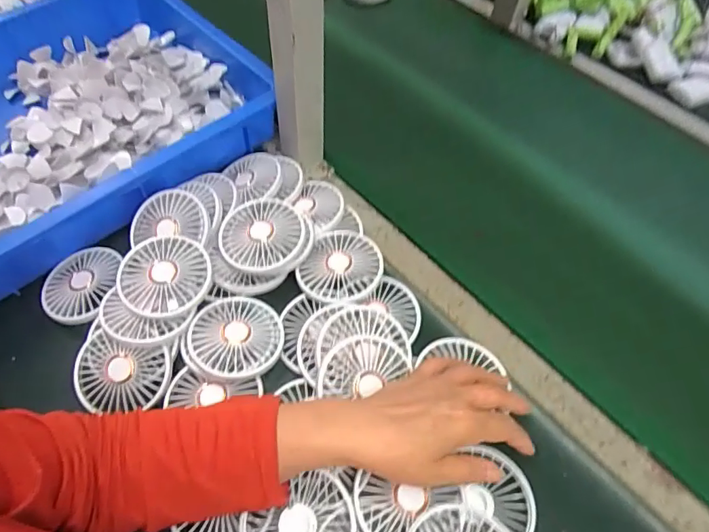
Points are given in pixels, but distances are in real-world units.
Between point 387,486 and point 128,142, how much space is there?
0.473m

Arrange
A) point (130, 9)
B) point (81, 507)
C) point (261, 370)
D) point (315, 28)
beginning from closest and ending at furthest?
point (81, 507)
point (261, 370)
point (315, 28)
point (130, 9)

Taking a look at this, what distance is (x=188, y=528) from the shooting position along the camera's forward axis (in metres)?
0.379

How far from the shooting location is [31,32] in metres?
0.608

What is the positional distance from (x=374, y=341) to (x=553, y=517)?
0.660 feet

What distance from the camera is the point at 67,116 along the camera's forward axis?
550 millimetres

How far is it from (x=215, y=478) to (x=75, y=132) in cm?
44.3

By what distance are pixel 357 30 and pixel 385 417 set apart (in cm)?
67.2

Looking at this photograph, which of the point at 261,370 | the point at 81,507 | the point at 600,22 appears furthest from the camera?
the point at 600,22

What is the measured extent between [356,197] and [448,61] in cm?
37.5

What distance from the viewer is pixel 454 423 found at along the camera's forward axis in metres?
0.359

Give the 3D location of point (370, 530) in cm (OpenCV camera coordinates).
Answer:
(1.2, 20.5, 37.8)

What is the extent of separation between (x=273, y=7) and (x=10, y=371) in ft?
1.410

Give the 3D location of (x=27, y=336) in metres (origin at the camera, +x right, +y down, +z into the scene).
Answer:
(-0.329, 0.071, 0.459)

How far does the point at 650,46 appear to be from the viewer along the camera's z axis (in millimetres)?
729

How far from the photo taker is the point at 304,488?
0.400 metres

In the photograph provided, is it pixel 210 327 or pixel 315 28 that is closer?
pixel 210 327

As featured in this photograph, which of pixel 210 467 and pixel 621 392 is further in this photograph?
pixel 621 392

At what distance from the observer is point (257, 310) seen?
0.470 metres

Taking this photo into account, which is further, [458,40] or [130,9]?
[458,40]

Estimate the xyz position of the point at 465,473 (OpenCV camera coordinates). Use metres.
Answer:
(0.082, 0.157, 0.372)

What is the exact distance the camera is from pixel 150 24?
0.670 m

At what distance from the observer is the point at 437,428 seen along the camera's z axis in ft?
1.167
